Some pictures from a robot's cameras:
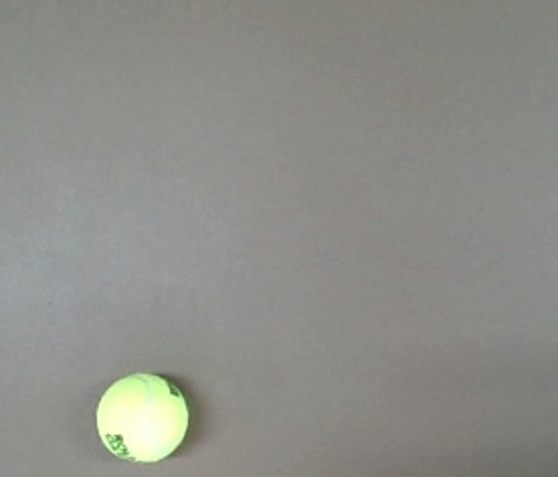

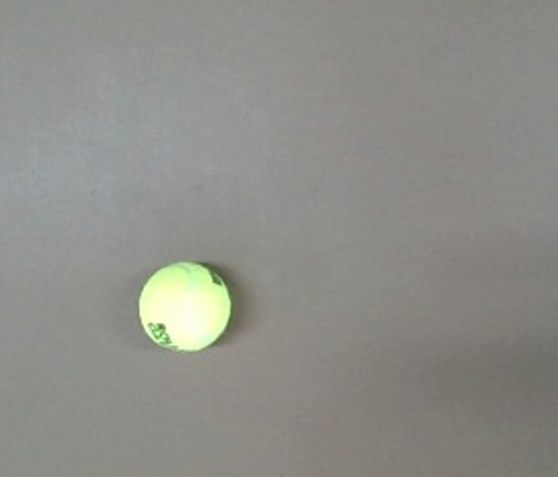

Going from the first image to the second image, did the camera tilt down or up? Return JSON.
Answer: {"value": "down"}
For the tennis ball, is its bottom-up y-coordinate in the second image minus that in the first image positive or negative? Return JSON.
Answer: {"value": "positive"}
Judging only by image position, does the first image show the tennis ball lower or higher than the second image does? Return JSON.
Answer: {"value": "lower"}
